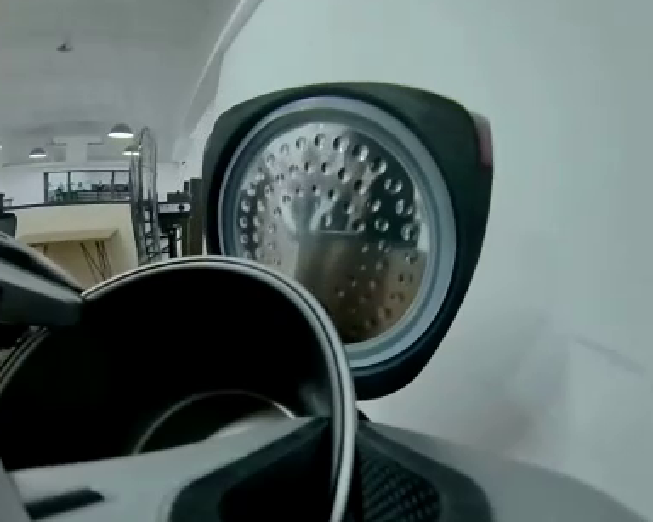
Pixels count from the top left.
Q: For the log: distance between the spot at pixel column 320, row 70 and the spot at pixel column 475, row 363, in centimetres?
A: 69.9
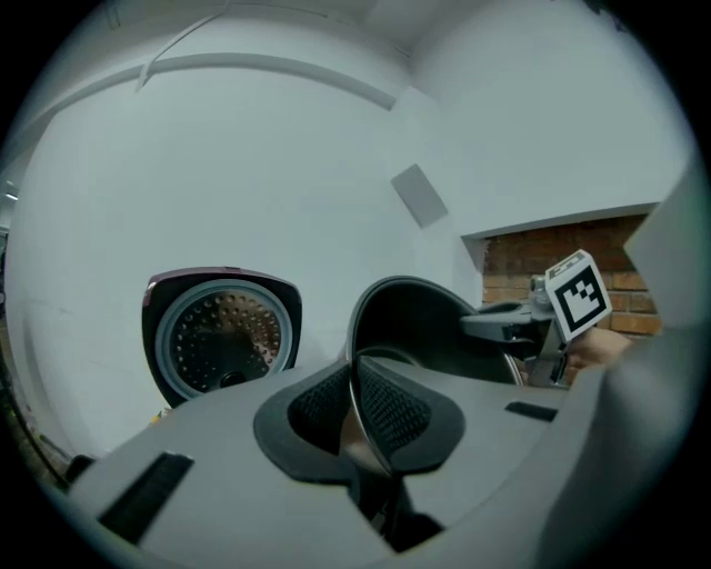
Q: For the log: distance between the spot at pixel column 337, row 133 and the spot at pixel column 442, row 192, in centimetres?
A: 45.6
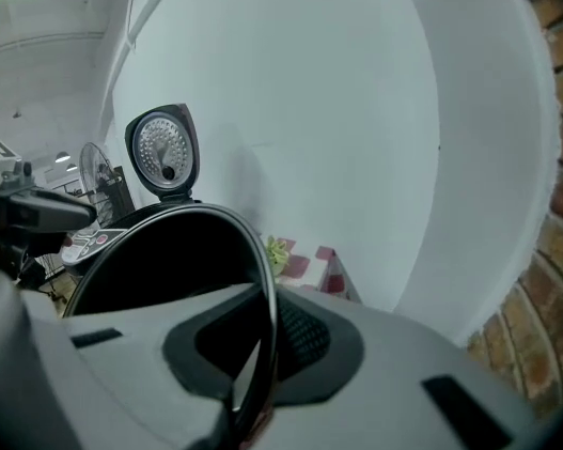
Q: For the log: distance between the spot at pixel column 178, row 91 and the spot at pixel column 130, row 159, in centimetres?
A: 39.1
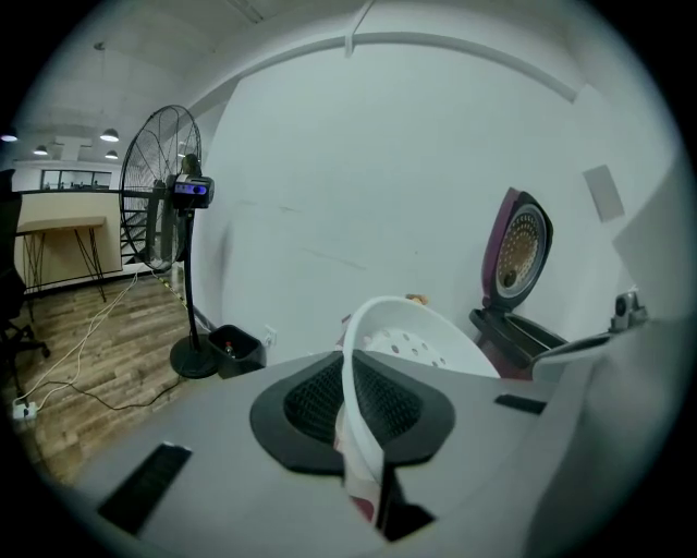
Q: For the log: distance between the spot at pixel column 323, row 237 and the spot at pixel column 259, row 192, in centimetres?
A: 46.6
